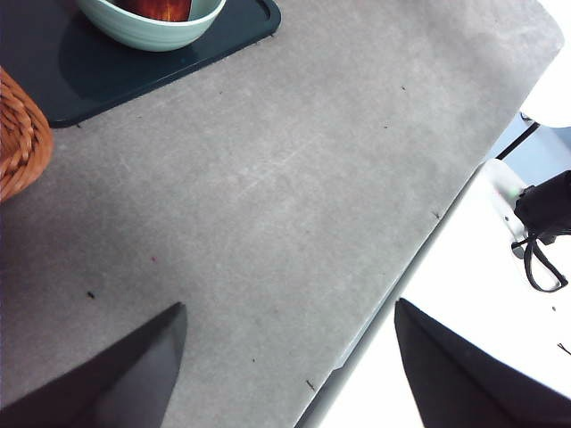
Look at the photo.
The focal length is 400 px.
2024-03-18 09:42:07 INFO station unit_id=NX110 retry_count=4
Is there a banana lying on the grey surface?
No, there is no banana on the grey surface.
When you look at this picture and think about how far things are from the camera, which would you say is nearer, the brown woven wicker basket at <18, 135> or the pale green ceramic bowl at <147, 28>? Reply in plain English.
The brown woven wicker basket sits closer.
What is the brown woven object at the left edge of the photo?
A wicker basket
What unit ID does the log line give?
NX110
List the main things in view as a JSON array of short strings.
["dark tray", "pale green bowl", "reddish-brown object in the bowl", "woven basket", "grey tabletop", "dark gripper fingers", "black object with a looped cord or strap", "white surface"]
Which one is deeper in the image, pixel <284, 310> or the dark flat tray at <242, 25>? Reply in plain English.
The dark flat tray at <242, 25> is deeper.
